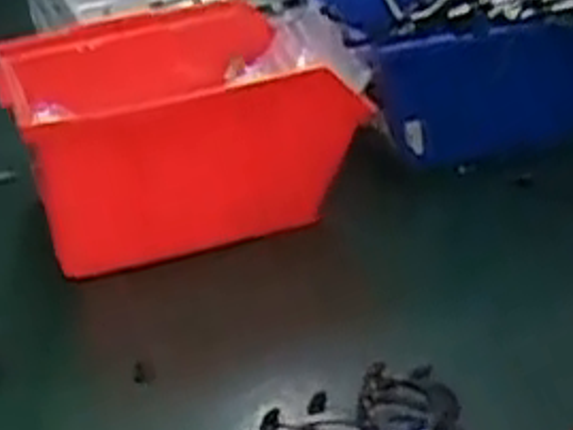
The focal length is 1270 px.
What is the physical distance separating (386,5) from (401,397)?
0.850 feet

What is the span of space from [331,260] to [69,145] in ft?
0.383

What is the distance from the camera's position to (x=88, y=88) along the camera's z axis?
1.850 feet

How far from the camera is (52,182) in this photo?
1.544 feet

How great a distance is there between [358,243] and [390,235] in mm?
14

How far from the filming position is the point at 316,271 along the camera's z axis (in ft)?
1.668

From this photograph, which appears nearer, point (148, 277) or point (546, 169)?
point (148, 277)

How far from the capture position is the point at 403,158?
1.689 feet

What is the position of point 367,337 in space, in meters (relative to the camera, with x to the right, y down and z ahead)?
(0.034, 0.052, 0.538)

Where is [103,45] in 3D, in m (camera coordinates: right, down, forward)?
(-0.079, -0.073, 0.549)

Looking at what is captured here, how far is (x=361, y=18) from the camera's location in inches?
23.11

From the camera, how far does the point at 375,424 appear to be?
14.61 inches

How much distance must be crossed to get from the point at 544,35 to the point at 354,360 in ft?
0.512

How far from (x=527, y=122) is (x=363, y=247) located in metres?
0.086

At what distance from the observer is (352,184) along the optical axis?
50.8 cm

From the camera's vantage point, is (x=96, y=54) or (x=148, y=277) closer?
(x=148, y=277)

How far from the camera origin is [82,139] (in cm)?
46.0

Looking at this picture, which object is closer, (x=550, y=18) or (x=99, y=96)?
(x=550, y=18)

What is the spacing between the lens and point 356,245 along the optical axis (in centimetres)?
51.4

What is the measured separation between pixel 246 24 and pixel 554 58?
5.85 inches

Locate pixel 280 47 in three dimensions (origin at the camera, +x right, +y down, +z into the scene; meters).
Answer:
(-0.003, -0.072, 0.551)
